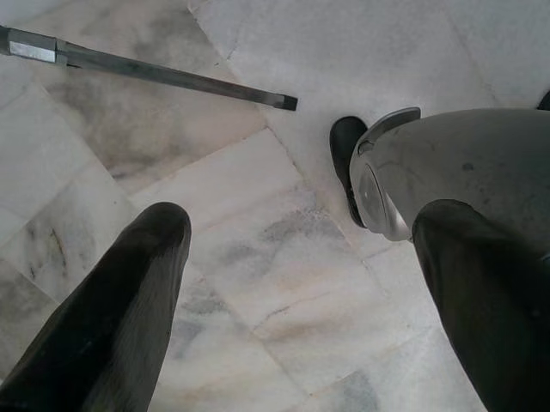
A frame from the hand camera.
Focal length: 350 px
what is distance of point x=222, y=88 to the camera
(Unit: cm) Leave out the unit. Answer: 43.8
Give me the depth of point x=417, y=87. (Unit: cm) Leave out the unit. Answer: 52.6
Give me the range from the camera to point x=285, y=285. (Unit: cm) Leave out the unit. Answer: 63.4
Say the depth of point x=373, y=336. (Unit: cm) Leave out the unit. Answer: 63.9
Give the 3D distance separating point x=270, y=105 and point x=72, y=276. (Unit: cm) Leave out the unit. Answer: 52.0
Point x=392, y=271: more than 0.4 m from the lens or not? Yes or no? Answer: yes
